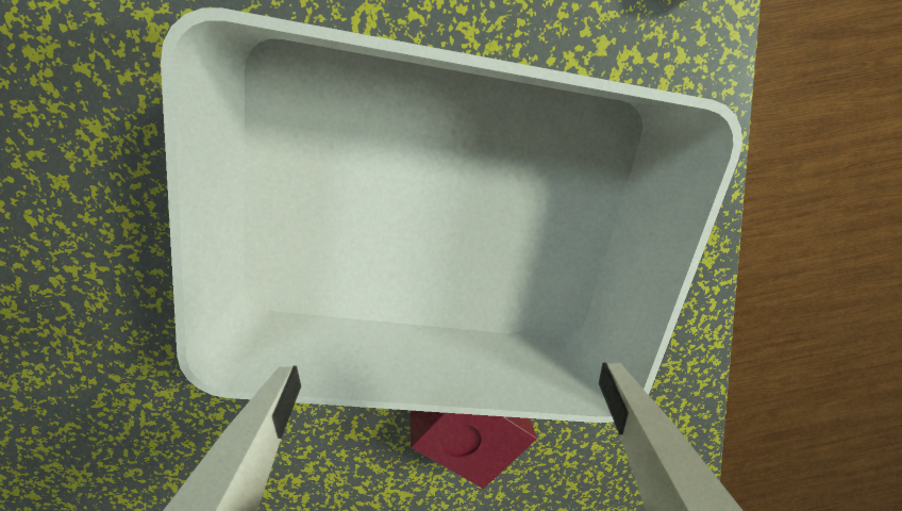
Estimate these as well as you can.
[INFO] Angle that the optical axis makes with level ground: 68°
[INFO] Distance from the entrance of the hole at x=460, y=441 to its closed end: 0.3 cm
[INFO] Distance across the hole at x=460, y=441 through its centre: 2.9 cm
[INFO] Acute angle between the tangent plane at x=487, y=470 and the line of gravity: 90°
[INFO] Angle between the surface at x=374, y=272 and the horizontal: 0°
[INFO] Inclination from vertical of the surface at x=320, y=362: 0°
